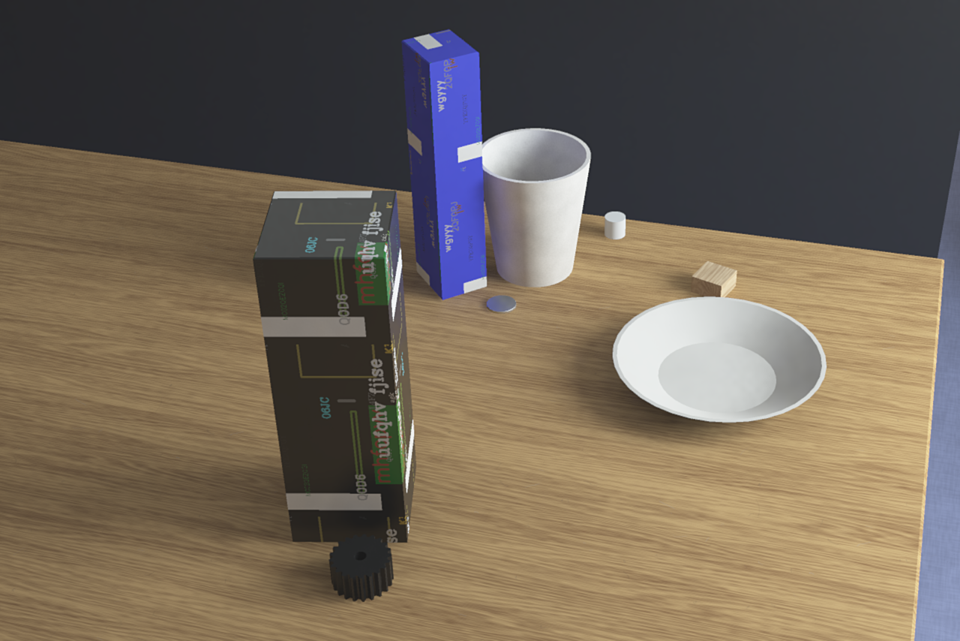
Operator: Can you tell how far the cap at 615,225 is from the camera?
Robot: Roughly 118.0 centimeters from the viewpoint.
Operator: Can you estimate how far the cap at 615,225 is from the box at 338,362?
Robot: approx 41.3 centimeters
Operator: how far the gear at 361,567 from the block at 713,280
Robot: I get 39.1 centimeters.
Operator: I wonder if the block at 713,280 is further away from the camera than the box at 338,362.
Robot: Yes
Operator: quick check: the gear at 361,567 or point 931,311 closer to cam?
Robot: The gear at 361,567.
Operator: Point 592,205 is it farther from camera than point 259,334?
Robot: Yes
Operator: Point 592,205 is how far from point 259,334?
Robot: It's about 62.6 centimeters.
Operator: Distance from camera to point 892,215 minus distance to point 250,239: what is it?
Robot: Point 892,215 is farther by 32.6 centimeters.
